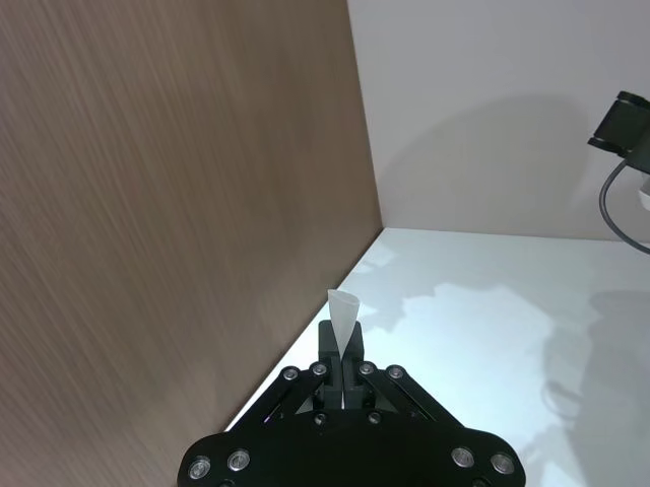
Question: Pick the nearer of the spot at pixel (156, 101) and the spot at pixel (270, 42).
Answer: the spot at pixel (156, 101)

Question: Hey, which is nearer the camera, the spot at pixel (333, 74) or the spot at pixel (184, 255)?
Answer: the spot at pixel (184, 255)

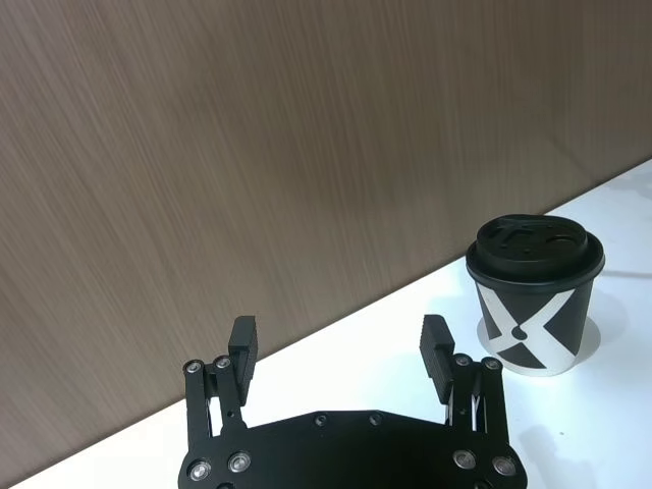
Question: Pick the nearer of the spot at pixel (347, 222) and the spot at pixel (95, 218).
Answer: the spot at pixel (95, 218)

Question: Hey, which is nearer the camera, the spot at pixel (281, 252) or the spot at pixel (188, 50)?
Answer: the spot at pixel (188, 50)

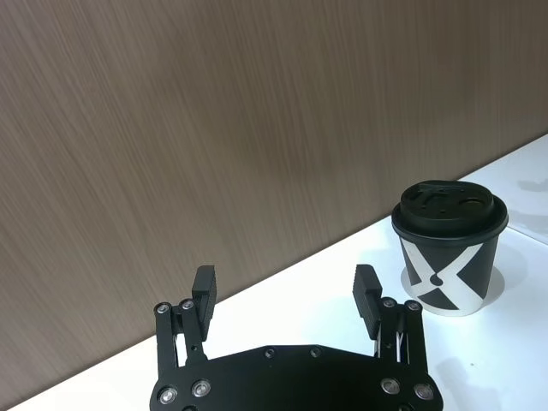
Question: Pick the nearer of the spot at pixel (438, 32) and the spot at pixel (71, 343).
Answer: the spot at pixel (71, 343)

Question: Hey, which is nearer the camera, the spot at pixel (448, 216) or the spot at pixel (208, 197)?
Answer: the spot at pixel (448, 216)

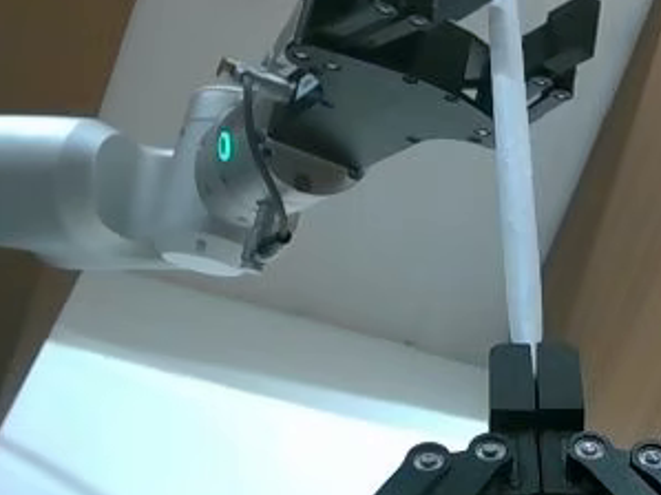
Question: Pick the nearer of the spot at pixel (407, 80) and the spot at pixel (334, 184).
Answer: the spot at pixel (407, 80)

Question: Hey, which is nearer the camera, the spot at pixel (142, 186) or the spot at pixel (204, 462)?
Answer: the spot at pixel (142, 186)

